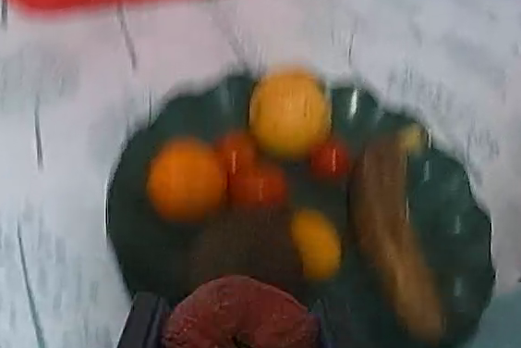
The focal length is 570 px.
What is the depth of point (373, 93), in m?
0.408
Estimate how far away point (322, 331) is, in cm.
11.0
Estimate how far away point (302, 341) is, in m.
0.108
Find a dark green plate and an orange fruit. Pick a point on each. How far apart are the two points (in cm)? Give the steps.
Dark green plate: at (452, 225), depth ≈ 35.4 cm
Orange fruit: at (185, 179), depth ≈ 32.3 cm
Difference in the image plane ≈ 17.5 cm
Depth difference = 35.4 − 32.3 = 3.1 cm
Straight-line distance = √(difference in the image plane² + depth difference²) = √(17.5² + 3.1²) = 17.8 cm
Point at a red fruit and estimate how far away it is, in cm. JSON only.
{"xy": [236, 341], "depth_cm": 10.6}
